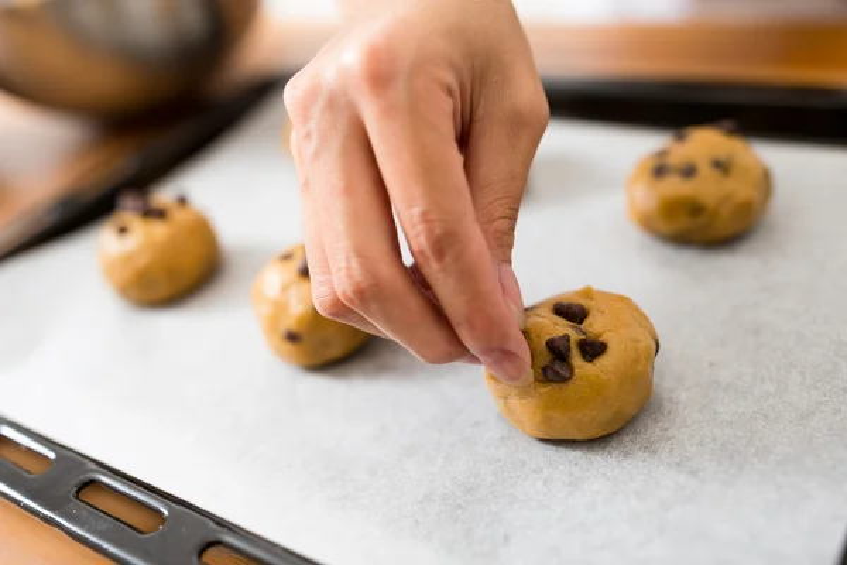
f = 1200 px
The raw cookie dough located at <582, 367> measures 1.9 inches across.
The distance from the camera to the raw cookie dough located at <582, 367> is 13.2 inches.
